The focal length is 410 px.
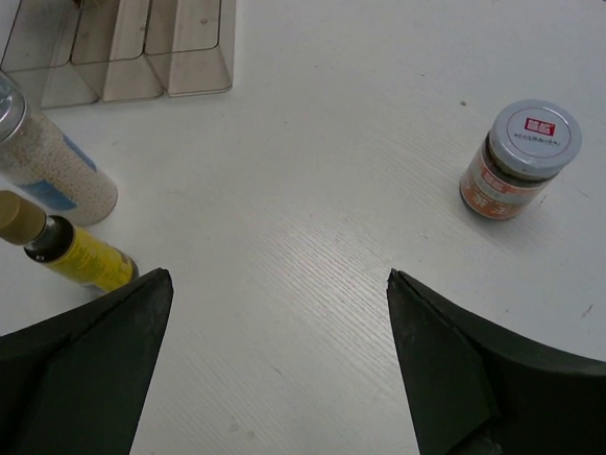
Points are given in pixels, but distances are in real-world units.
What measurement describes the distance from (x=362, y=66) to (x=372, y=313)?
0.905 ft

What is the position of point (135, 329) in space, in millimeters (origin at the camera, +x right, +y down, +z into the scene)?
(-48, 29, 114)

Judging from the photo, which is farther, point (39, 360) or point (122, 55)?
point (122, 55)

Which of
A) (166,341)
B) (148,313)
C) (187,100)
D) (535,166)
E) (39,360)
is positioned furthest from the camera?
(187,100)

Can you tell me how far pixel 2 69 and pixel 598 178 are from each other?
0.606 meters

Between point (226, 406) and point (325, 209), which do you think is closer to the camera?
point (226, 406)

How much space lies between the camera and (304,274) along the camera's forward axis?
1.215 ft

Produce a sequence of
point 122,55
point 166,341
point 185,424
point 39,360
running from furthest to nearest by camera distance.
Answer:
point 122,55
point 166,341
point 185,424
point 39,360

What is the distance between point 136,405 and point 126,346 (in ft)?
0.066

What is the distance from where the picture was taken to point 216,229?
395mm

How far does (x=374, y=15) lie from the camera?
488 mm

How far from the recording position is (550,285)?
1.148 ft

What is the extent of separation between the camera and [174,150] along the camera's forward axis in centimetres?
43.5

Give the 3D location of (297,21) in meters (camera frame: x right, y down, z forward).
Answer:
(-0.006, -0.248, 0.494)

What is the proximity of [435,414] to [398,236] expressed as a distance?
0.285m

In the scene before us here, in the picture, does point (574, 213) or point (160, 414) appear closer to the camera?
point (160, 414)

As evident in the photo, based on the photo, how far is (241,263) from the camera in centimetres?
37.9

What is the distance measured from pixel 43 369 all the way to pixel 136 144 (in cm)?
41.1

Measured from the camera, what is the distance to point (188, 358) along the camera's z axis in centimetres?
34.9

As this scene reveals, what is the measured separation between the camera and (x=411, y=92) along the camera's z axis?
44.0 centimetres

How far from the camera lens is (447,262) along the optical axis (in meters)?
0.365

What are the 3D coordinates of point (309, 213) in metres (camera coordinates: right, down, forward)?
(0.006, -0.013, 0.394)

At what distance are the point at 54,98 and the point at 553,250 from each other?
1.767ft
